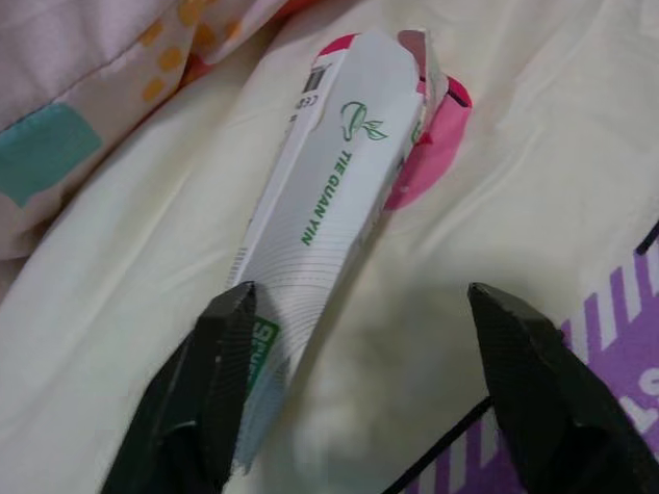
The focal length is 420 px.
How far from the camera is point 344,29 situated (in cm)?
17.0

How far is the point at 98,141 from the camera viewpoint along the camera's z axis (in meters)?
0.14

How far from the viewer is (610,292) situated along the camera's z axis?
11.9 cm

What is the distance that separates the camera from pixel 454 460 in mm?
111

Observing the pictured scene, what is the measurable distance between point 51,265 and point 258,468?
0.10 metres

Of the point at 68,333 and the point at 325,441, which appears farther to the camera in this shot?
the point at 68,333

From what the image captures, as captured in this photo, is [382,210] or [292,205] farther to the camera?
[382,210]

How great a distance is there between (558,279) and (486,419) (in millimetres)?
45

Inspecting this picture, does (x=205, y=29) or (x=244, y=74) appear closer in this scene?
(x=205, y=29)

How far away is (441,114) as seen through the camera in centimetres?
15.7

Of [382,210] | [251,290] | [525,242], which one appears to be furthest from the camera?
[382,210]

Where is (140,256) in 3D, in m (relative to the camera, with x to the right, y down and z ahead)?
(-0.065, 0.003, 0.144)

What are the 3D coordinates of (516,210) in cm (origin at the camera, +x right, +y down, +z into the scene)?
(5.9, -1.1, 13.2)

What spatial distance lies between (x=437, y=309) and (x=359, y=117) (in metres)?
0.07

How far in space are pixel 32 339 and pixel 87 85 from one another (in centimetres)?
8.5

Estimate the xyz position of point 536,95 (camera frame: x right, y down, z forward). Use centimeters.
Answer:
(7.6, -5.6, 15.3)

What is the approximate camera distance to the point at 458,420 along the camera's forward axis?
0.11 metres

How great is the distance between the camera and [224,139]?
0.509 ft

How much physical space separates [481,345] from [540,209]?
0.05 metres

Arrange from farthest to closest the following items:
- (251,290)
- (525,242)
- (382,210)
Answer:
(382,210), (525,242), (251,290)

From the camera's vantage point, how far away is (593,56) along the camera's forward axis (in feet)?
0.53

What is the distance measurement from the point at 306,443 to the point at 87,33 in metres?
0.13

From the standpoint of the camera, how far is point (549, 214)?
0.13m
